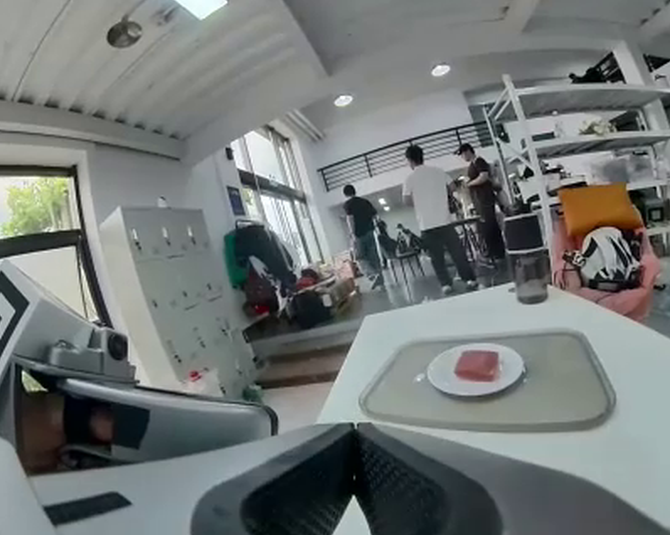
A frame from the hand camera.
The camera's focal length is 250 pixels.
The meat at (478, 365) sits 32 cm from the camera.
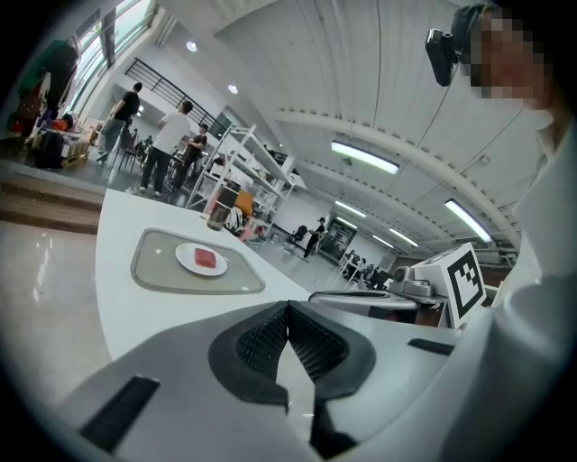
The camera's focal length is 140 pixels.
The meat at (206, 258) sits 34 cm from the camera.
